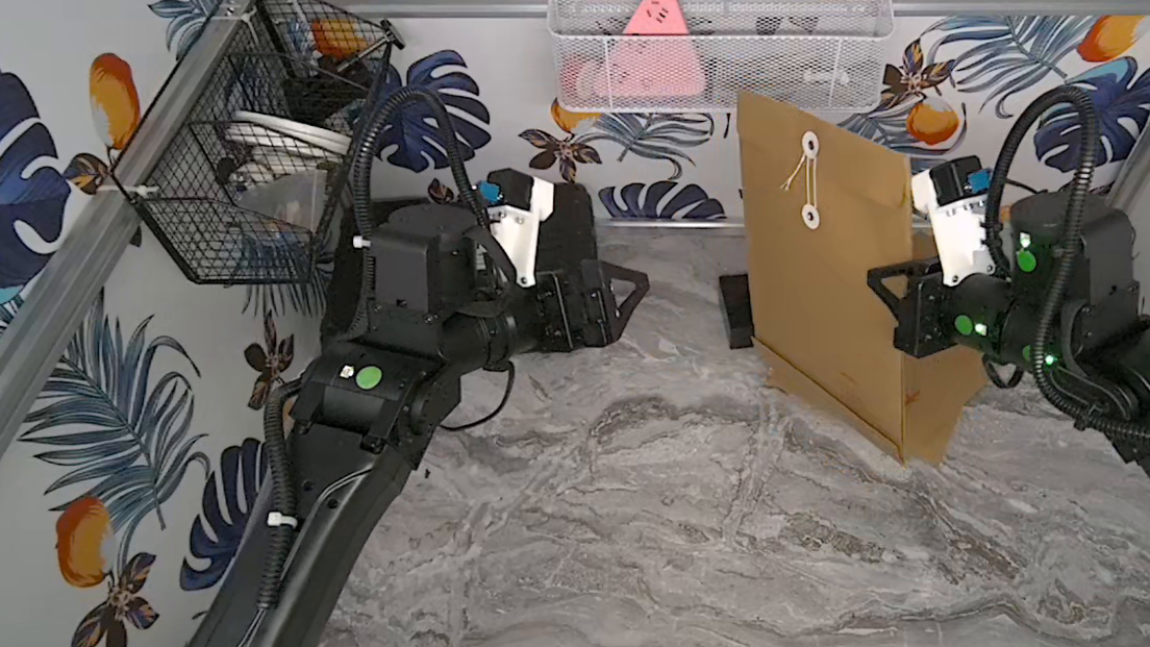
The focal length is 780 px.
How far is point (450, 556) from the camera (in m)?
0.90
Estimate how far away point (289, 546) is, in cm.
42.9
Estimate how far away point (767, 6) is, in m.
0.94
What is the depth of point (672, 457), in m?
0.99
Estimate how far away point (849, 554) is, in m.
0.91
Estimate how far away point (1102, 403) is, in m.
0.46
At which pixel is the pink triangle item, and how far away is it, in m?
(656, 55), 0.927 m
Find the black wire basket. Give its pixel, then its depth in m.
(225, 171), 0.858 m
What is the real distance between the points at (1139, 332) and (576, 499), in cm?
65.3
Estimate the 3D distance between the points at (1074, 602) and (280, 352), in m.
1.04
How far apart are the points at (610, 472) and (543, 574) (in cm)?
14.8
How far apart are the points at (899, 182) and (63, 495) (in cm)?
76.1
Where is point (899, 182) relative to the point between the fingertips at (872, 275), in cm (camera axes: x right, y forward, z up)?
0.2, -8.1, 6.8
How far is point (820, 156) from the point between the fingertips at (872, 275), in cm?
11.5
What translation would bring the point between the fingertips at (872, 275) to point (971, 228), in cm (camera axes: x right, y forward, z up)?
5.0, -10.5, 3.0
